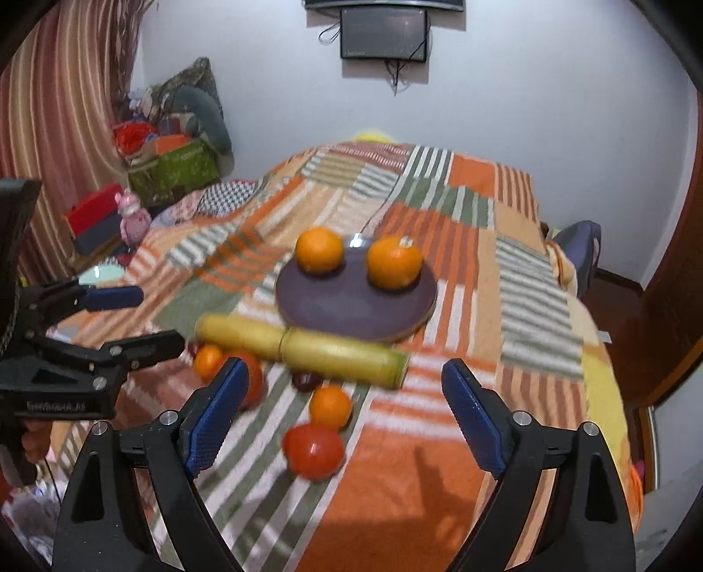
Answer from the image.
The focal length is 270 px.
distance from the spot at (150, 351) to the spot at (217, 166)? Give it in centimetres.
179.0 centimetres.

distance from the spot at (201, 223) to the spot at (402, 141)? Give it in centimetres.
109.8 centimetres.

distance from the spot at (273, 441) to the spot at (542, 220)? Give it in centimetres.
162.1 centimetres.

